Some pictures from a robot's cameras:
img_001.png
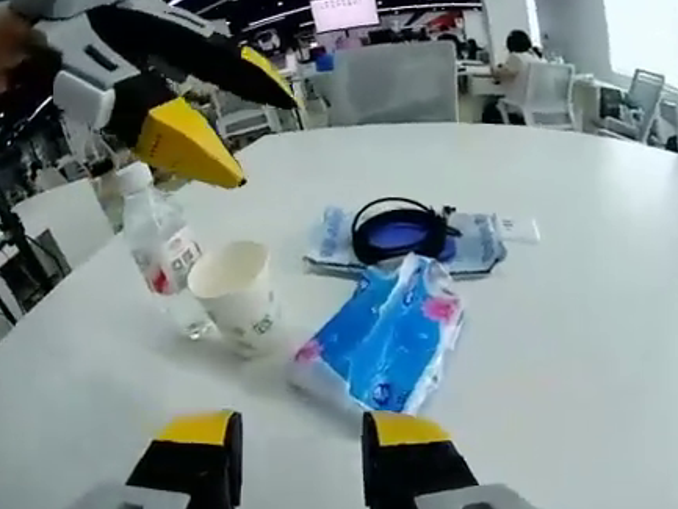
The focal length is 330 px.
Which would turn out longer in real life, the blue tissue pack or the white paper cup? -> The blue tissue pack
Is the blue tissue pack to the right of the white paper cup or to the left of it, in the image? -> Right
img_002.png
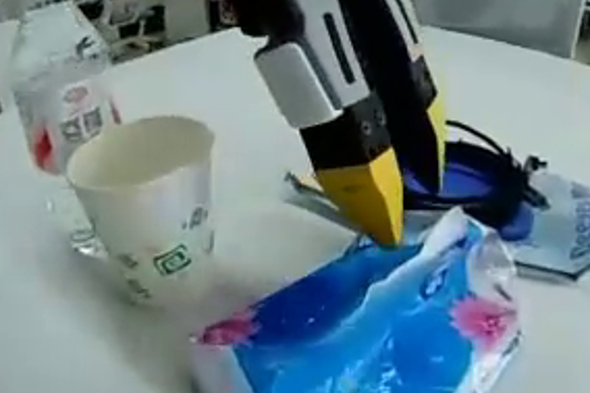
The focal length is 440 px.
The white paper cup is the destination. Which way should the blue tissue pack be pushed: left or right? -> Left
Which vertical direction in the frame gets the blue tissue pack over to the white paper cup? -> Up
